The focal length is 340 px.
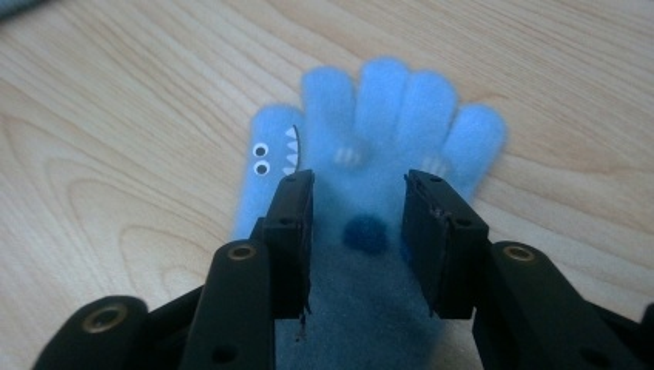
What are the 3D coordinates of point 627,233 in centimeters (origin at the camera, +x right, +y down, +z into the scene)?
(10.2, 1.7, 11.3)

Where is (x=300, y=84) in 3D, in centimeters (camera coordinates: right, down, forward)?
(-1.1, -4.2, 13.9)

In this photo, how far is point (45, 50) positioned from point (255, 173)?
0.122 metres

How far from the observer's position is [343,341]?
0.270ft

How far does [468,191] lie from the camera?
11.2cm

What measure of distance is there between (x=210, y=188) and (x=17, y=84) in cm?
10.3

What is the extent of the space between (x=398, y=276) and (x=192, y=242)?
0.233 feet

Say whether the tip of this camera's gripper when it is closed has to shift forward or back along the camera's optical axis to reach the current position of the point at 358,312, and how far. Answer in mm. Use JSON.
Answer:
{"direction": "back", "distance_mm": 29}

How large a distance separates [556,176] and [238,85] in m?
0.128

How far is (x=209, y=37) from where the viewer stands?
15.0 cm

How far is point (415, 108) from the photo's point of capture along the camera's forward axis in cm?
12.4

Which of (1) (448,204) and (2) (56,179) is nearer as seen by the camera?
(1) (448,204)

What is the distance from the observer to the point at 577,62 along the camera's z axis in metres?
0.140

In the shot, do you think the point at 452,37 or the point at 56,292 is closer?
the point at 56,292

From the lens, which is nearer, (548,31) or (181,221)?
(181,221)

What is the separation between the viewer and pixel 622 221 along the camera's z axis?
11.5 centimetres

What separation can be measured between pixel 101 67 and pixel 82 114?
2.5 centimetres

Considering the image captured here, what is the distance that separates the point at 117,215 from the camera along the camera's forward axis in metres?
0.120

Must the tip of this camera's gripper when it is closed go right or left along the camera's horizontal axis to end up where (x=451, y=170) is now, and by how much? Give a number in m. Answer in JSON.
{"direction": "right", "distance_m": 0.034}

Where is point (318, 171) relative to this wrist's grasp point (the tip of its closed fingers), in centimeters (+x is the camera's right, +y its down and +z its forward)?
(-1.2, -1.1, 0.2)

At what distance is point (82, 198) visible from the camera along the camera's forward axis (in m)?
0.123

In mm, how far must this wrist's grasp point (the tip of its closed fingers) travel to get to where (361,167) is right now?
13

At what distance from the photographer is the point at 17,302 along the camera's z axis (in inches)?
4.30

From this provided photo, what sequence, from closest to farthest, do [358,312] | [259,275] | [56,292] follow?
[259,275], [358,312], [56,292]

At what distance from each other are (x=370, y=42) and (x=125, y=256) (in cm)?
12.8

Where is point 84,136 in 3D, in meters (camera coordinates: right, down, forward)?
(-0.096, -0.019, 0.132)

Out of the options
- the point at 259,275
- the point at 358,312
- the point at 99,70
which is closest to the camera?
the point at 259,275
